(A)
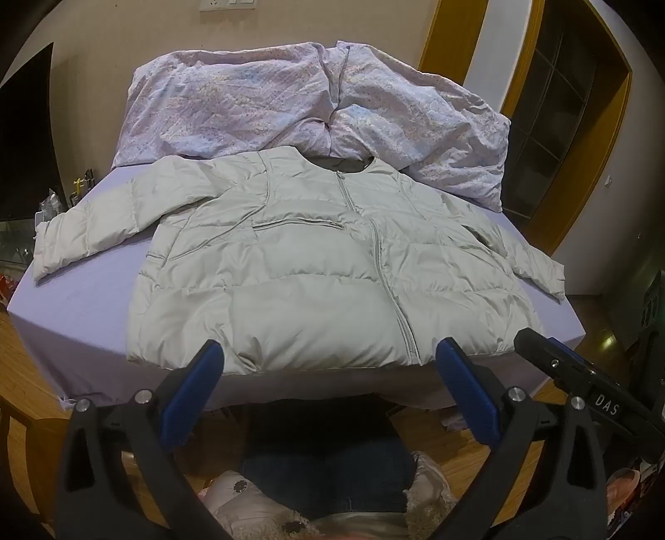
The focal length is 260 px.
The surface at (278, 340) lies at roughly 7 inches from the camera.
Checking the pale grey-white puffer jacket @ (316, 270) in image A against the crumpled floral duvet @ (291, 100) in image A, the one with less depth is the pale grey-white puffer jacket.
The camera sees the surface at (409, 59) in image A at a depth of 21 inches.
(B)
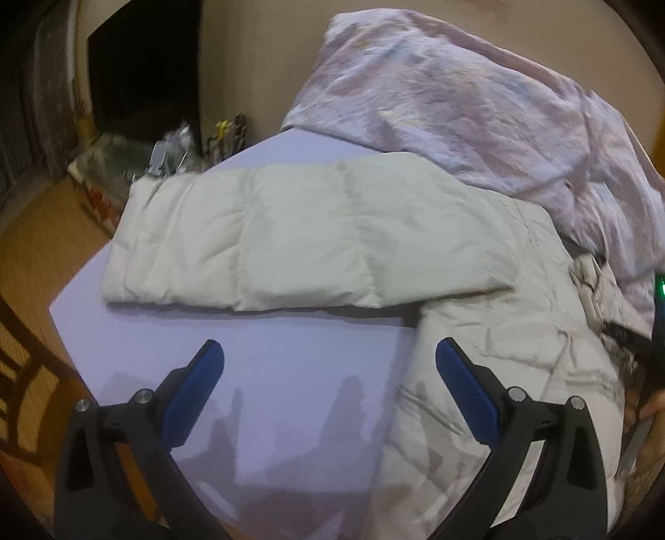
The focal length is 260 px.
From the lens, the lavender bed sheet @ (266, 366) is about 6 inches away.
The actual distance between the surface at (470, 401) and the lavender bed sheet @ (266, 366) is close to 5 inches.
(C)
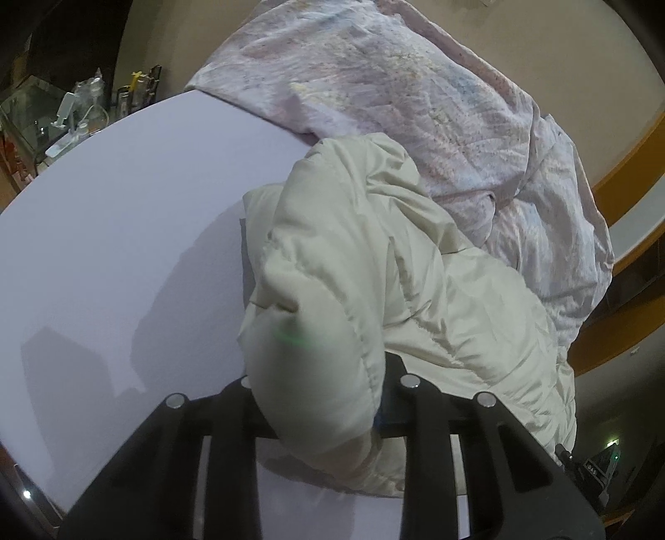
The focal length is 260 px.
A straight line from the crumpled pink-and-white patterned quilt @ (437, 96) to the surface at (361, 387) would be 15 inches long.
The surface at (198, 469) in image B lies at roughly 4 inches from the camera.
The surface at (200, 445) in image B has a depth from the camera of 4 inches.
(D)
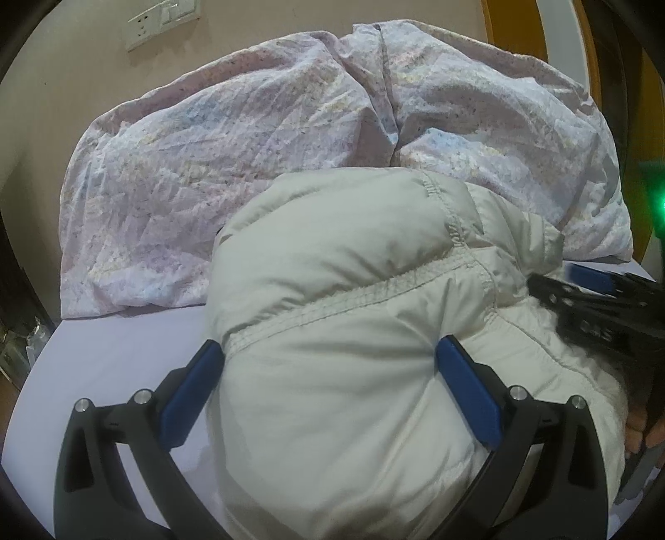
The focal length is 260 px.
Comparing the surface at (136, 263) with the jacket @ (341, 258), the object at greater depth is the surface at (136, 263).
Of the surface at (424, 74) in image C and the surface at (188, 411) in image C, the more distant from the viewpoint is the surface at (424, 74) in image C.
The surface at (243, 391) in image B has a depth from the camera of 5 inches.
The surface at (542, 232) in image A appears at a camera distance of 52 inches.
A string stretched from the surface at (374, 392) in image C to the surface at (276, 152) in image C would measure 11 inches.
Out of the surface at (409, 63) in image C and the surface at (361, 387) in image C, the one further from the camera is the surface at (409, 63) in image C.
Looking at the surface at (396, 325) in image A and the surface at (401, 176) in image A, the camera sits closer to the surface at (396, 325) in image A.
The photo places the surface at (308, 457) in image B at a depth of 5 inches.
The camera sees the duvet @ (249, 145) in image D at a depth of 9 inches.
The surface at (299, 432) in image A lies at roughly 15 inches from the camera.
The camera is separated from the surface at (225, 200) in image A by 14 inches.
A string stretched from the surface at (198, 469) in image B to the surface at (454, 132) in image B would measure 20 inches.
